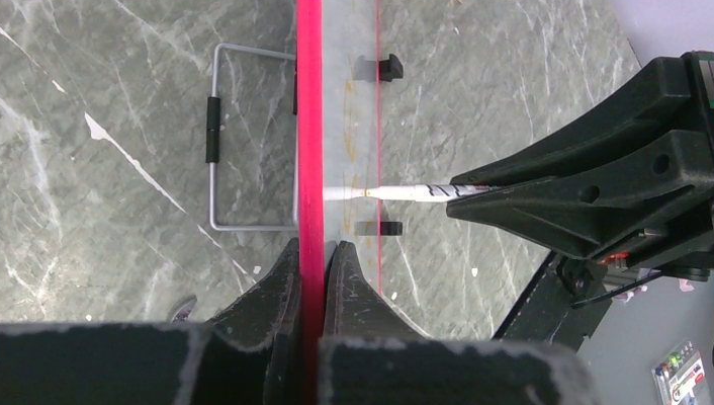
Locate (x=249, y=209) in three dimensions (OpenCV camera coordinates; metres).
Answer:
(-0.091, 0.005, 0.365)

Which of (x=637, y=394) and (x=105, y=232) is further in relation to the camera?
(x=637, y=394)

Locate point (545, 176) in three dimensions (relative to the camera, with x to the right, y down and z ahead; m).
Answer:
(0.098, -0.013, 0.230)

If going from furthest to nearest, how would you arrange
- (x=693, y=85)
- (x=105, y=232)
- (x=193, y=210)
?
(x=193, y=210) → (x=105, y=232) → (x=693, y=85)

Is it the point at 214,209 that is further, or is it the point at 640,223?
the point at 214,209

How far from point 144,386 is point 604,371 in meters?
0.690

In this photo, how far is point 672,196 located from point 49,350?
0.204 m

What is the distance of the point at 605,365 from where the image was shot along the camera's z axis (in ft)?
1.937

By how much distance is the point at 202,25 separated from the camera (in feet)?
1.138

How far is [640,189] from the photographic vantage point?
176 mm

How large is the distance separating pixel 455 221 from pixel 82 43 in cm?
37.3

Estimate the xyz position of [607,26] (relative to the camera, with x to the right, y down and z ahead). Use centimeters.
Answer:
(34.5, -24.2, 60.8)

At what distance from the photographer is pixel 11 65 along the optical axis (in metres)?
0.286

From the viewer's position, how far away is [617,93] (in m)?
0.196

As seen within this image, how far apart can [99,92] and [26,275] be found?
0.454ft

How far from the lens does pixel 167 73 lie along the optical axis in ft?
1.097

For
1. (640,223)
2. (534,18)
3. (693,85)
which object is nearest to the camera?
(693,85)

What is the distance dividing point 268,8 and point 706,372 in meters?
0.815

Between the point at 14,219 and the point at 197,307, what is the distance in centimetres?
14.1

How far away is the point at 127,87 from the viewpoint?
32.1cm

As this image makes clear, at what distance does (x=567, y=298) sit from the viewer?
55.4 centimetres

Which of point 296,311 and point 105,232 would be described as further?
point 105,232

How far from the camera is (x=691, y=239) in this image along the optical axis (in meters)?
0.186
